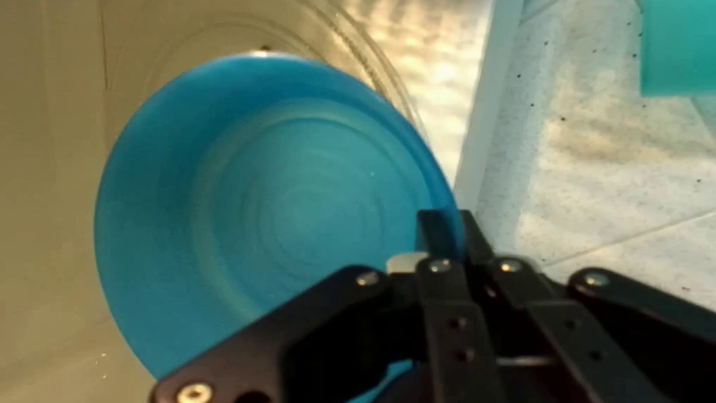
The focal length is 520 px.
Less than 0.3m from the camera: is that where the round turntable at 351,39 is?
Yes.
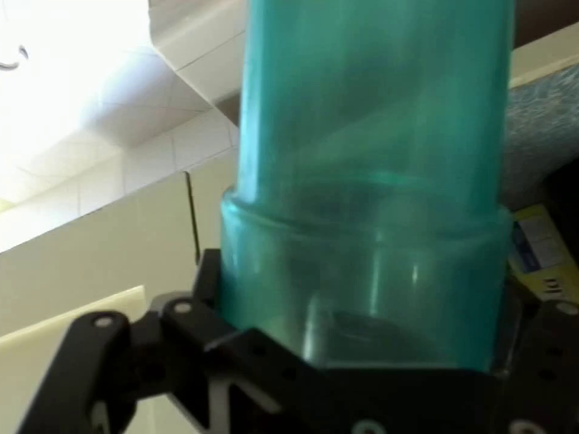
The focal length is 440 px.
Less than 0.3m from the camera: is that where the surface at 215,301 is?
Yes.
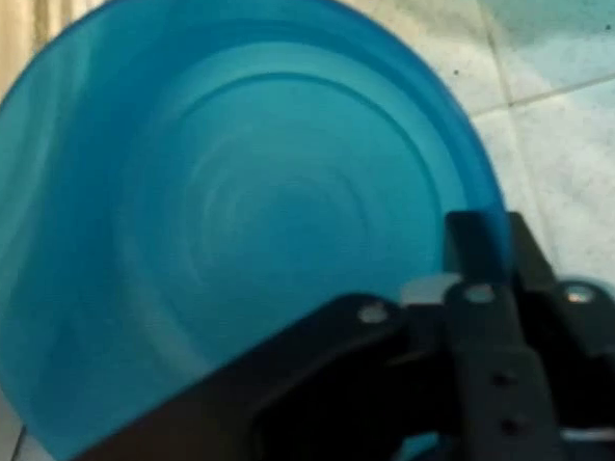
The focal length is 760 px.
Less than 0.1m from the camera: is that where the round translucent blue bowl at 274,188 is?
No.
